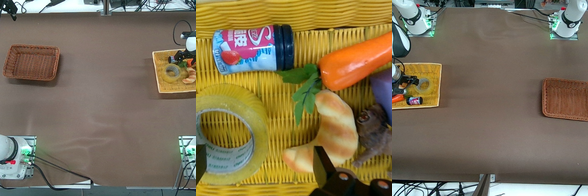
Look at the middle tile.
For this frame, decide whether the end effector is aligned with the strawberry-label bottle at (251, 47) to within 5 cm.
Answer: no
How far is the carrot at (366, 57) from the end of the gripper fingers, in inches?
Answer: 5.6 in
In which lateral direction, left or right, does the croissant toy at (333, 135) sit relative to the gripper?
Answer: right
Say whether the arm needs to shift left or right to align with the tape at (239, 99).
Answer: left
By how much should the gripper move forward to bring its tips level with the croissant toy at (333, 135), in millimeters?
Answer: 52 mm
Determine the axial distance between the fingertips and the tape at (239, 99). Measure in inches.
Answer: 1.4 in
